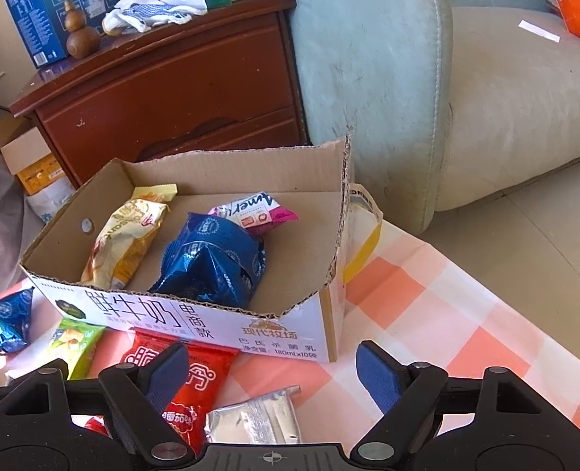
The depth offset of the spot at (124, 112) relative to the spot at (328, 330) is 0.297 m.
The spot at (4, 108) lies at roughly 0.677 m from the camera.
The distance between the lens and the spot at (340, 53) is 0.439 m.
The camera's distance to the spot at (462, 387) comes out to 0.080 m.
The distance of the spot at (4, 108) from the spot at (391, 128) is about 0.950 m.
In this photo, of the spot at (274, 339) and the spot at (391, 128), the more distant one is the spot at (391, 128).
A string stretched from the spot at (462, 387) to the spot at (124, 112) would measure 0.581 m.
